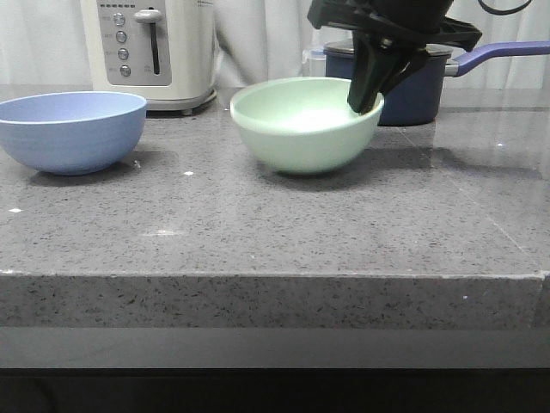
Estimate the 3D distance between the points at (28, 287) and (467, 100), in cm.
83.9
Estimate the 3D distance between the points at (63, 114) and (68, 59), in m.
0.445
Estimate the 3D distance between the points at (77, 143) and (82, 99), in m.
0.130
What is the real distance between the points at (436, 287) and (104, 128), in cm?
27.9
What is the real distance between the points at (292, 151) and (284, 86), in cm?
12.6
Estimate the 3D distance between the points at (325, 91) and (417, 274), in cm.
24.2
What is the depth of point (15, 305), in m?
0.252
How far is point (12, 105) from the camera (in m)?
0.402
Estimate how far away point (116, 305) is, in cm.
25.2
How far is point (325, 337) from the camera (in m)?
0.286
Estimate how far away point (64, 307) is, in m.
0.252
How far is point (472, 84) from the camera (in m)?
0.835
